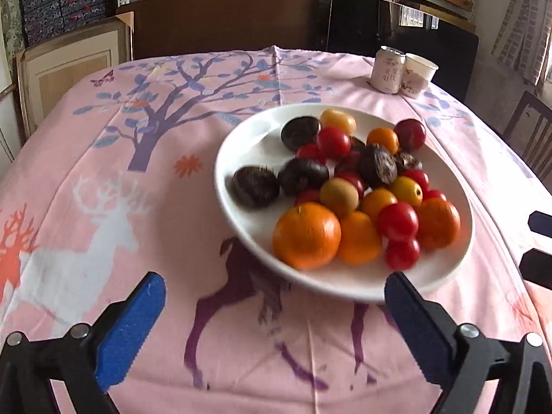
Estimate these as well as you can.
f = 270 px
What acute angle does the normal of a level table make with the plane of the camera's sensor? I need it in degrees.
48
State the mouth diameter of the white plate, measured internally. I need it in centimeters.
23
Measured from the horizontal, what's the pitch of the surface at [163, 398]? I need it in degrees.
0
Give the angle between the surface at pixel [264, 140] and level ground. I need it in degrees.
35
